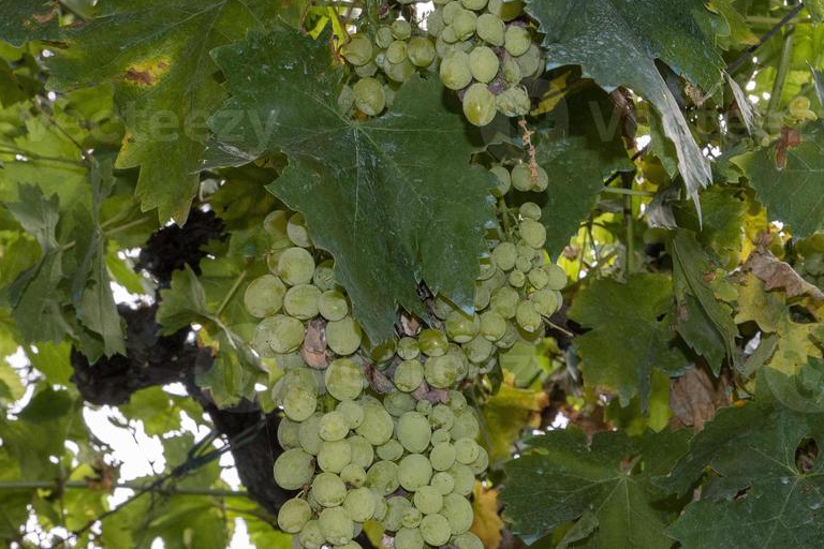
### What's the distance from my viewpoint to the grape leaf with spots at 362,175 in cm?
86.2 centimetres.

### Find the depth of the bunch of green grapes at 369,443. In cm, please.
89.0 centimetres.

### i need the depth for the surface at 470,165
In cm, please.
87.0 centimetres.

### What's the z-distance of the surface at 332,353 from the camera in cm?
89.3 centimetres.

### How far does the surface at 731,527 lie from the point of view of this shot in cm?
99.3 centimetres.

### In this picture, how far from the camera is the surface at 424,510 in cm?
89.7 centimetres.

